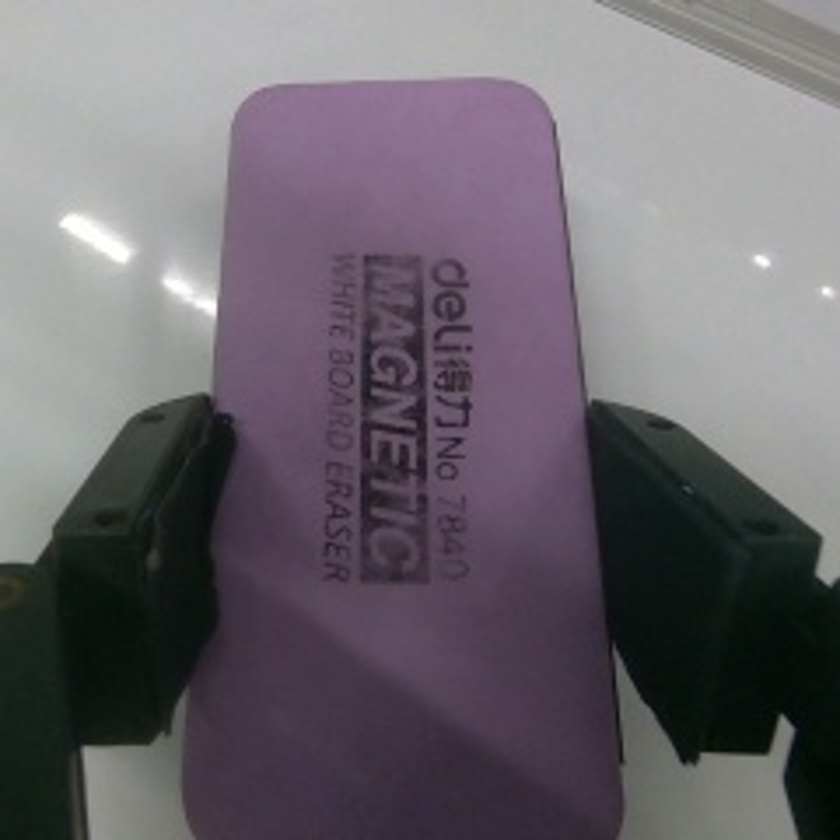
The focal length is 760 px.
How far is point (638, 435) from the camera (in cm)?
8.1
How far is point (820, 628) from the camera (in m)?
0.065
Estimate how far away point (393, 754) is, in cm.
7.8
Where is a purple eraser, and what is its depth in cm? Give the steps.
Pixel: (400, 701)
Edge pixels: (236, 460), (586, 460)
Size in the image = 586 - 236 = 350 px
Actual size: about 4.0 cm
Distance = focal length * actual size / size in the image = 760 * 4.0 / 350 = 8.7 cm
